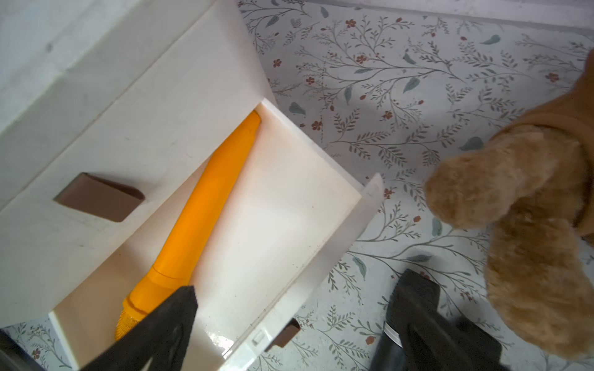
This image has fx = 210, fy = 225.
Should you shift left or right to be lined up with the plush bear located at (530,208)? Answer: Right
distance camera the drawer located at (289,208)
In inches, please. Answer: 8.7in
Operator question: is the orange microphone located at (205,205) to the gripper's left in this view? Answer: Yep
How deep is the plush bear located at (530,208) relative to the fingertips, in the gripper's pointing direction in inches? Answer: 4.3in
how far ahead along the gripper direction is the orange microphone located at (205,205)
In inches, please. Answer: 4.3in
Relative to my fingertips, how far to the side is the drawer located at (289,208) in inches? Answer: 0.3in to the left
